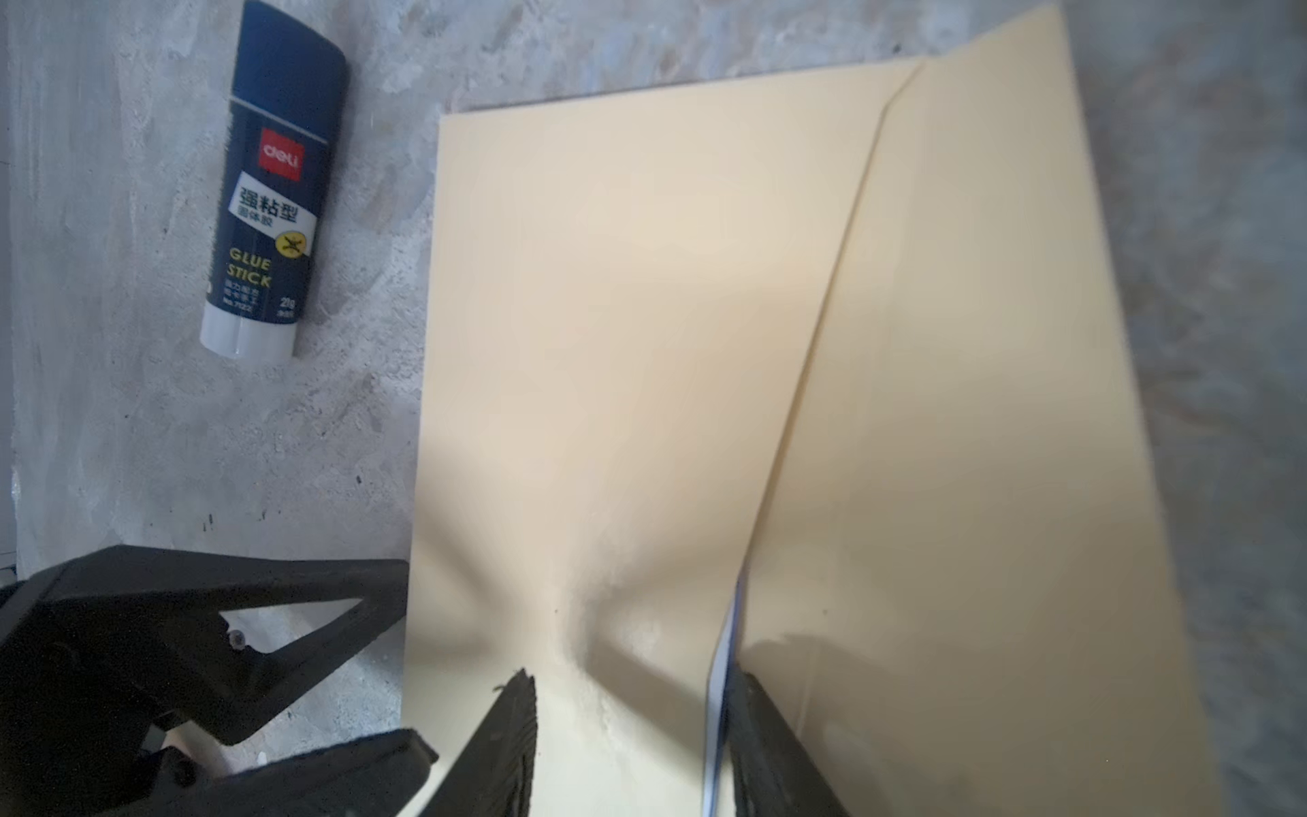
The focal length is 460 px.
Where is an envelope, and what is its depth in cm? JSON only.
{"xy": [773, 316], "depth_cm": 8.6}
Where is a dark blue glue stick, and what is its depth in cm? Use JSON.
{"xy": [288, 83], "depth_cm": 13.2}
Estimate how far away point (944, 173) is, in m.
0.073
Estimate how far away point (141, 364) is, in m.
0.244
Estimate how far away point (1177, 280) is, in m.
0.064
